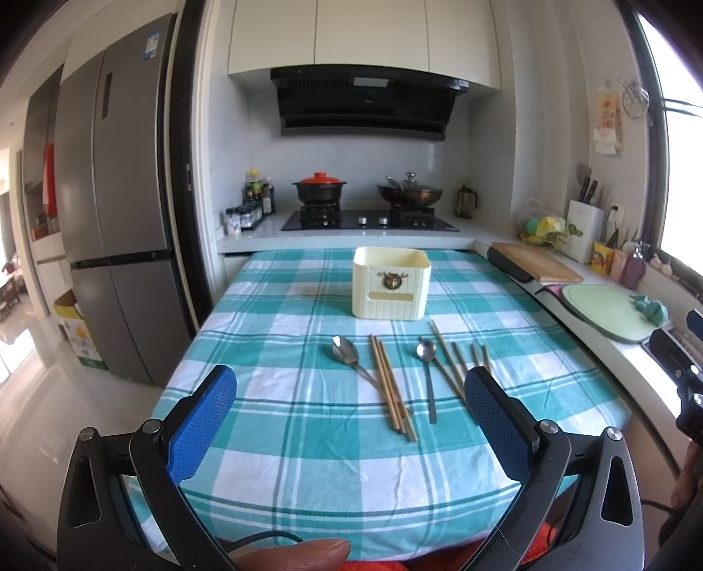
> Is the surface at x=398, y=364 located more distant from the camera compared to the surface at x=255, y=126?
No
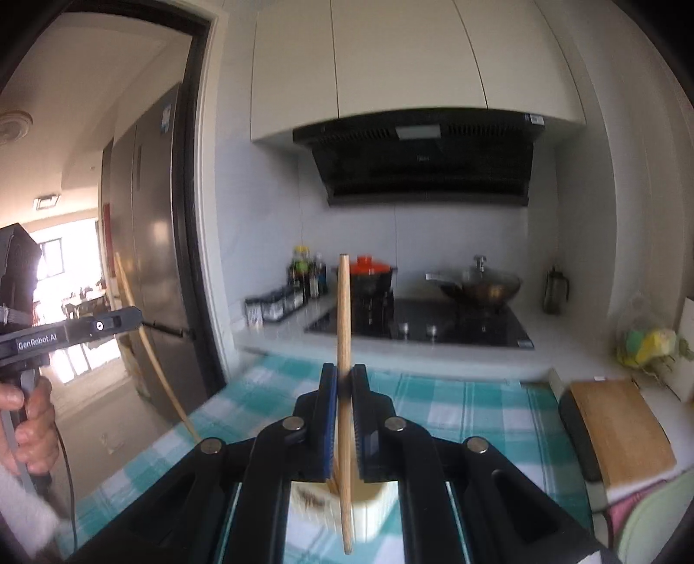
> Is the surface at x=515, y=452 located more distant from the camera compared to the surface at x=310, y=515?
Yes
